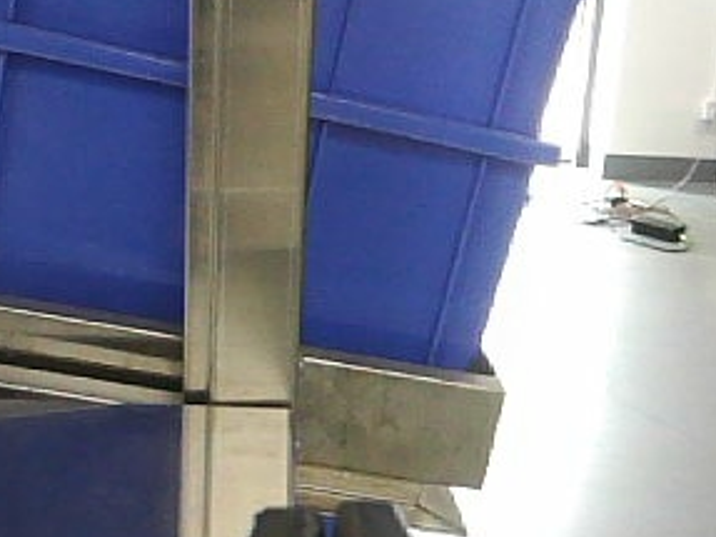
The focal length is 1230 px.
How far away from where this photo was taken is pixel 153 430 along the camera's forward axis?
0.64 meters

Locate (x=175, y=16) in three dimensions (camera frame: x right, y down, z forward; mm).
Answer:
(-105, -146, 711)

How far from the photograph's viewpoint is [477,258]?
768mm

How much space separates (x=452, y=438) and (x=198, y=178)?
23.0cm

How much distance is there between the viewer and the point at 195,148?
2.109 ft

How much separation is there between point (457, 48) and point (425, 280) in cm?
14.4

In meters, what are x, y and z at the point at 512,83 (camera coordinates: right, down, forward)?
(0.092, -0.110, 0.739)

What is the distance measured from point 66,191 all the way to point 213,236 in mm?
130

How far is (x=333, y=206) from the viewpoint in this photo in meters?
0.75

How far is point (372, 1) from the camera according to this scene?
0.71 meters

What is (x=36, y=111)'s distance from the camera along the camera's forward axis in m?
0.72

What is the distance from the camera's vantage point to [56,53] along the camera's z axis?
69.8 centimetres

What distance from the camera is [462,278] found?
77.0cm

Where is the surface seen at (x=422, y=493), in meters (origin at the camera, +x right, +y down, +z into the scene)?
(0.041, 0.144, 0.785)

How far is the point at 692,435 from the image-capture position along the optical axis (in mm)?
2914
